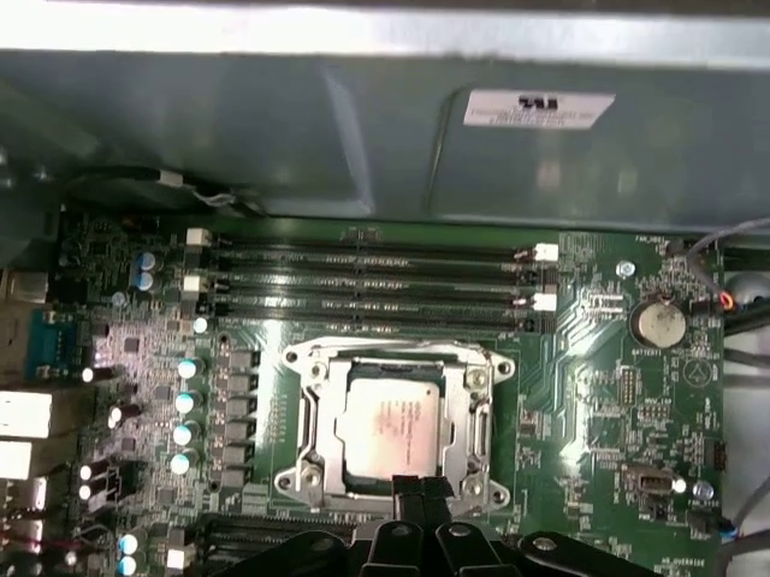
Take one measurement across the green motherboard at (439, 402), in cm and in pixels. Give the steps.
Real size ≈ 27.8 cm
Edge pixels: (99, 393), (721, 410)
Apparent size = √((721 - 99)² + (410 - 393)²) = 622 px
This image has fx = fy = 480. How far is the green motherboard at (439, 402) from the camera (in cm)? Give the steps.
Depth = focal length × real size / apparent size = 480 × 27.8 / 622 = 21.5 cm
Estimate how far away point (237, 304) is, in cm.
21.4
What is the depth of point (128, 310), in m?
0.218
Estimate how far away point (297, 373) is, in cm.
21.3
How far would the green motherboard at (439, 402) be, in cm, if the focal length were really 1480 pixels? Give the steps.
Depth = focal length × real size / apparent size = 1480 × 27.8 / 622 = 66.1 cm
